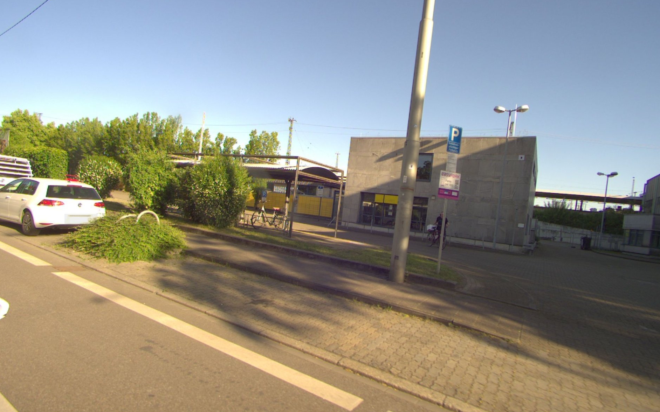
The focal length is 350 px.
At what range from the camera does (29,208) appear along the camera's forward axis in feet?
29.0

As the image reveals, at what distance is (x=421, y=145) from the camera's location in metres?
7.37

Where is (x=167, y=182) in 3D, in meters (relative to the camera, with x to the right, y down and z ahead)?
(-6.17, -0.84, 13.21)

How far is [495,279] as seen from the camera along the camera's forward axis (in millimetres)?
9120

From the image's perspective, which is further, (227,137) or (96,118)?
(96,118)

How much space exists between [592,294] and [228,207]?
10.8 metres

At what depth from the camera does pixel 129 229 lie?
7.60 metres

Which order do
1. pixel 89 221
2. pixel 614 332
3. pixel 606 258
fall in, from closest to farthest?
pixel 614 332
pixel 89 221
pixel 606 258

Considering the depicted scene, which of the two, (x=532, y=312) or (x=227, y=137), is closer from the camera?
(x=532, y=312)

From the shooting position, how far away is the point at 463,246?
20.0 m

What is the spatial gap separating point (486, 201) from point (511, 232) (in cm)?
229

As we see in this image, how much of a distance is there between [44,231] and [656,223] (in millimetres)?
42700

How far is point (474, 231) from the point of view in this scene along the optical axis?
21.7m

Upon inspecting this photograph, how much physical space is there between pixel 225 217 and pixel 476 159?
1674 cm

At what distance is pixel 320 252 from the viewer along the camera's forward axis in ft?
30.0

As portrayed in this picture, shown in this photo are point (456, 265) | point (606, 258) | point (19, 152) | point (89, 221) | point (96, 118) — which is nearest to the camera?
point (89, 221)

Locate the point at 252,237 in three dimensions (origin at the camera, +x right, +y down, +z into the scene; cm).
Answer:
(-237, 93, 1056)

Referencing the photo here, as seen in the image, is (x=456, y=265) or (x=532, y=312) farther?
(x=456, y=265)

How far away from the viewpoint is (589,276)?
13175mm

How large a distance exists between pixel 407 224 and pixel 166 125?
140 feet

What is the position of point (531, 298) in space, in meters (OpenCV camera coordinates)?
(4.25, 1.88, 7.20)

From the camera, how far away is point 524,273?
11285 millimetres

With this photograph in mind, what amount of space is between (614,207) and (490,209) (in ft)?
196
